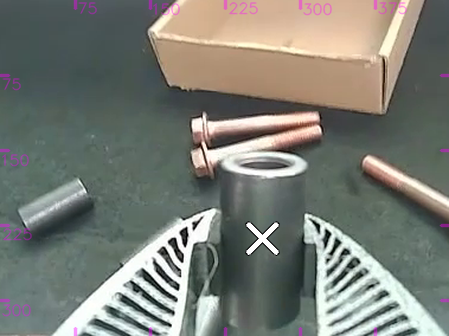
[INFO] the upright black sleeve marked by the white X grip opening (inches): 0.7
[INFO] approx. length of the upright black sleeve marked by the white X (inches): 1.6
